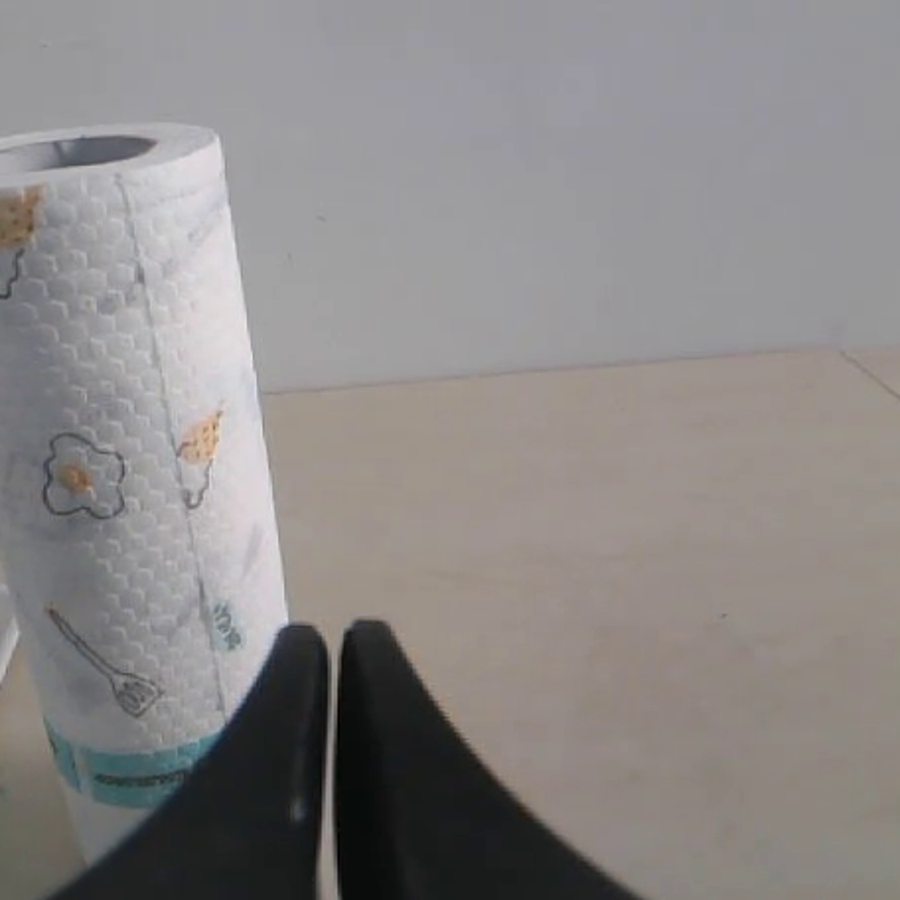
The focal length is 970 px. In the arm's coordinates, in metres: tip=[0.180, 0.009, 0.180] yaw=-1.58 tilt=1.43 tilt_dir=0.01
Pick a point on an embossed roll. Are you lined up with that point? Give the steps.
Embossed roll: at (77, 257)
Going straight down, the gripper lands: below the picture
Gap right in the picture ≈ -0.057 m
Gap up in the picture ≈ 0.124 m
Picture right, in the arm's axes = (cos(yaw), sin(yaw)) = (cos(-1.58), sin(-1.58)) = (-0.009, -1.000)
Picture up, in the arm's axes = (-sin(yaw), cos(yaw)) = (1.000, -0.009)
Move = gap right · picture right + gap up · picture up = -0.057 · (-0.009, -1.000) + 0.124 · (1.000, -0.009) = (0.125, 0.056) m
Goal = tip + move = (0.180, 0.009) + (0.125, 0.056) = (0.305, 0.065) m
Length of the move = √(0.125² + 0.056²) = 0.137 m
Lined up (within 0.02 m)? 0.137 ≥ 0.02, so no
